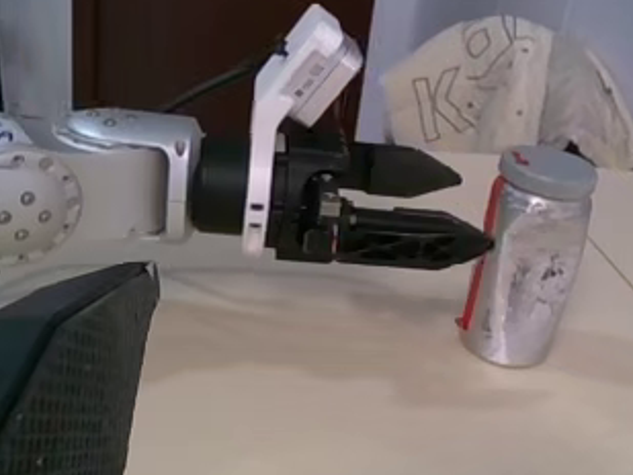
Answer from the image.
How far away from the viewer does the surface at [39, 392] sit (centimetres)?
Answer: I'd say 7.0 cm.
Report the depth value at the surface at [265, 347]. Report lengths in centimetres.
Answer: Roughly 40.7 cm.
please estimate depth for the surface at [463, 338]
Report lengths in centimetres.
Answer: Estimated at 42.9 cm.
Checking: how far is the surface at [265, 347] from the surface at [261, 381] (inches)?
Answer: About 1.2 in.
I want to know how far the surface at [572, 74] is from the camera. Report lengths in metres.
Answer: 1.275 m from the camera.
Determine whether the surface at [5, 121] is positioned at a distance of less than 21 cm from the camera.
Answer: No.
